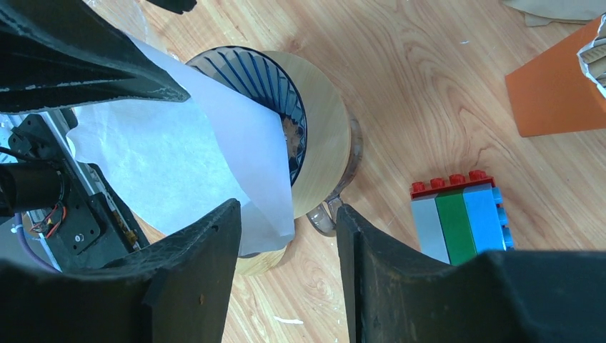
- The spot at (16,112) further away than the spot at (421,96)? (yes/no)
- No.
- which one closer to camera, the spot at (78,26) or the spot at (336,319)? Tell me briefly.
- The spot at (78,26).
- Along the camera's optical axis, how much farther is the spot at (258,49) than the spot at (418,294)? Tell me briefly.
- 27.8 cm behind.
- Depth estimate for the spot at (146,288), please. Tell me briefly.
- Looks like 5.9 cm.
